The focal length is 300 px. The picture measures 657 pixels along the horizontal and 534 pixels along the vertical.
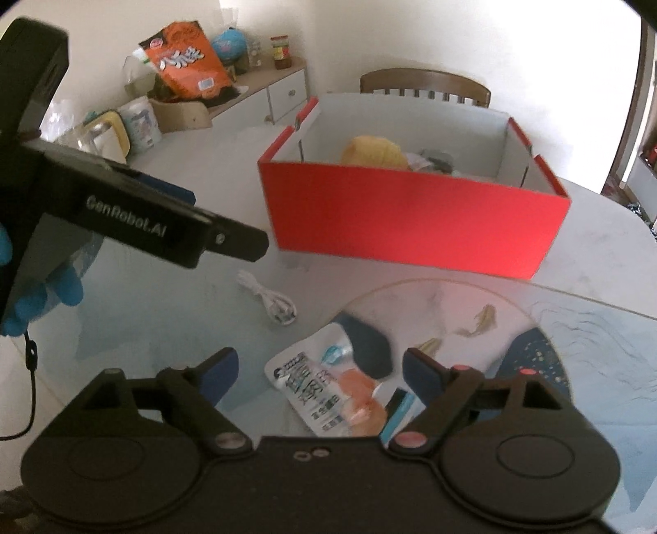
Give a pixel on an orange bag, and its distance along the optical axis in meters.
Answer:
(185, 62), 0.536 meters

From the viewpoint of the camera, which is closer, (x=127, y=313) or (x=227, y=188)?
(x=127, y=313)

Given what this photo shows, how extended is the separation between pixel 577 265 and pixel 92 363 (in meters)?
0.572

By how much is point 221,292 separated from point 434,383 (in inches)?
9.64

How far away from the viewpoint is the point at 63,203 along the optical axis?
0.273 feet

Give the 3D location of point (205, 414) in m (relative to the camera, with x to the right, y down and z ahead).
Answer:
(-0.028, 0.032, 0.064)

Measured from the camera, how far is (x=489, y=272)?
0.918 feet

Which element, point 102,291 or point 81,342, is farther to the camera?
point 102,291

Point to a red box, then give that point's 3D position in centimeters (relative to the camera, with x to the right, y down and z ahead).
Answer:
(411, 218), at (7.7, -5.4, 25.3)

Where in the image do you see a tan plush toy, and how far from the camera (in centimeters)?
(376, 151), 28.8 centimeters

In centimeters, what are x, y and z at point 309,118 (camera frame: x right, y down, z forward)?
(-1.5, -20.4, 34.6)

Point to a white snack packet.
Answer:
[329, 392]

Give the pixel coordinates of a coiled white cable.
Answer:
(269, 298)

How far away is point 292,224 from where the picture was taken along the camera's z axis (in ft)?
0.966

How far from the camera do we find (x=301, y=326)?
265 mm

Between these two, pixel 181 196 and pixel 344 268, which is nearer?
pixel 181 196

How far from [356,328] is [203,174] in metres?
0.380

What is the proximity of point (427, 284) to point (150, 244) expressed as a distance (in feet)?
0.802

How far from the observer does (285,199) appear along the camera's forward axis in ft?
0.887

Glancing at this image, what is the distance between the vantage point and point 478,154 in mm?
373

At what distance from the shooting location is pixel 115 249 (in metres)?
0.366

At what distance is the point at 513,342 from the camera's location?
0.232 m
